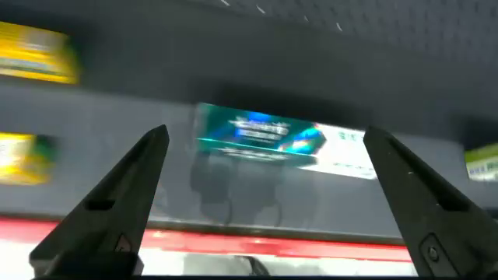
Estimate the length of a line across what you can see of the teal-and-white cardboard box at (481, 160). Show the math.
Physical size ≈ 4.3 cm
Endpoints: (481, 148), (481, 180)
Size in the image = 180 - 148 = 32 px
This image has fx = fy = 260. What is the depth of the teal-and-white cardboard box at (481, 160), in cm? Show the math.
Distance from the camera = focal length * physical size / size in the image = 260 * 4.3 / 32 = 34.9 cm
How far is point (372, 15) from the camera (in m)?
0.366
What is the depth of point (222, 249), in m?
0.266
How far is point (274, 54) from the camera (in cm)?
35.6
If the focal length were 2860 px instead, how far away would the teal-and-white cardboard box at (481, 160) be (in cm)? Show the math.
Distance from the camera = focal length * physical size / size in the image = 2860 * 4.3 / 32 = 384.3 cm
